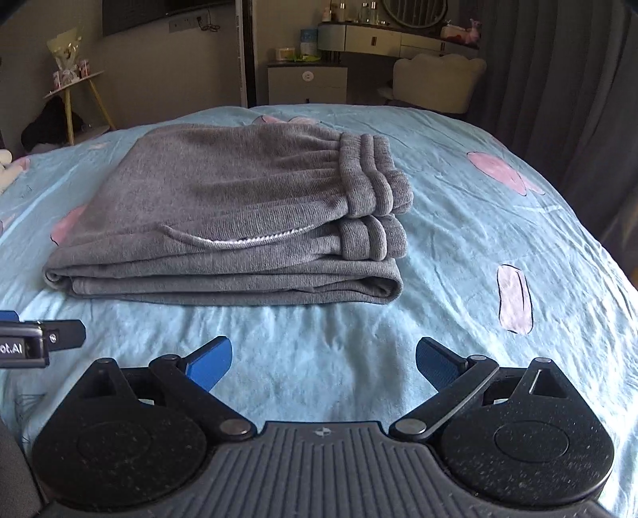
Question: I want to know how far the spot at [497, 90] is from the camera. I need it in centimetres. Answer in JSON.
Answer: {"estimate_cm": 115.0}

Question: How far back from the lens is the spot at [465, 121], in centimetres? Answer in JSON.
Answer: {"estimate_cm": 135.1}

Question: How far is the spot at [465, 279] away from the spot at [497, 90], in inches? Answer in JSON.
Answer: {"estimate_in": 60.7}

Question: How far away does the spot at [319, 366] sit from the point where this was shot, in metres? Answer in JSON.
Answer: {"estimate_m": 0.180}

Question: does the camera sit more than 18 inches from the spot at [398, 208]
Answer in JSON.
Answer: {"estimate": false}

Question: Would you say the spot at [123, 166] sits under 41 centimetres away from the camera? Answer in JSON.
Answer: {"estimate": true}

